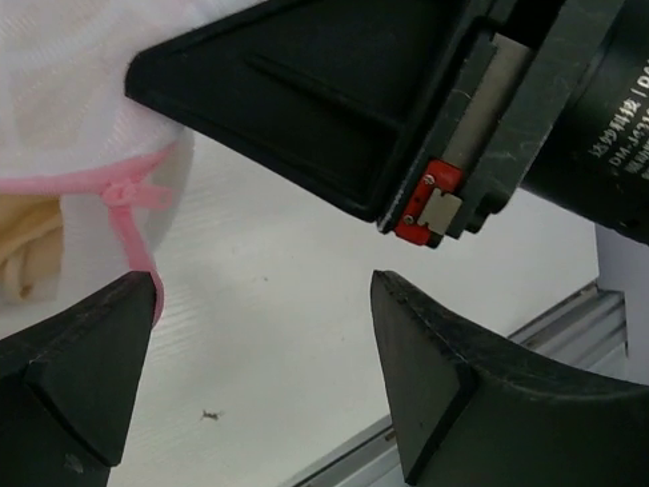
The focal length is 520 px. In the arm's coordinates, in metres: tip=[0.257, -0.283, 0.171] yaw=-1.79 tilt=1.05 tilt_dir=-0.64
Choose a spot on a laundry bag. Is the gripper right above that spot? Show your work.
Laundry bag: at (13, 183)
Spot straight below the gripper: (98, 260)
Error right in the image ≈ -0.059 m
Error up in the image ≈ 0.029 m
Image right, in the arm's axes = (cos(yaw), sin(yaw)) = (cos(-1.79), sin(-1.79)) = (-0.217, -0.976)
Image up, in the arm's axes = (-sin(yaw), cos(yaw)) = (0.976, -0.217)
Move = error right × image right + error up × image up = -0.059 × (-0.217, -0.976) + 0.029 × (0.976, -0.217) = (0.041, 0.051) m
Target = tip + move = (0.257, -0.283) + (0.041, 0.051) = (0.298, -0.232) m
Distance to move = √(0.041² + 0.051²) = 0.065 m
Lined up (within 0.02 m)? 0.065 ≥ 0.02, so no
